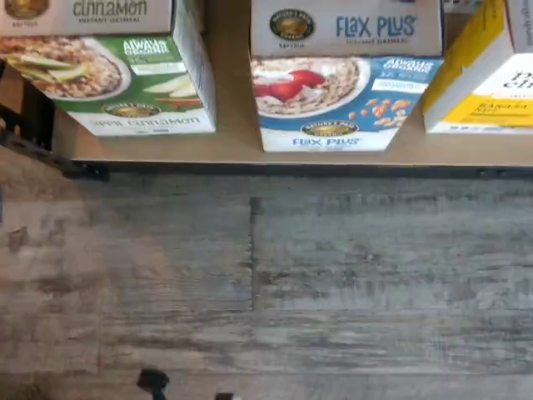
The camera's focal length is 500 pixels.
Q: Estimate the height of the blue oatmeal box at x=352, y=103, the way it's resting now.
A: roughly 19.6 centimetres
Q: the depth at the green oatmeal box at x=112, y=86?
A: roughly 39.0 centimetres
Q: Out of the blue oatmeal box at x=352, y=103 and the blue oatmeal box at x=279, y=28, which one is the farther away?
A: the blue oatmeal box at x=352, y=103
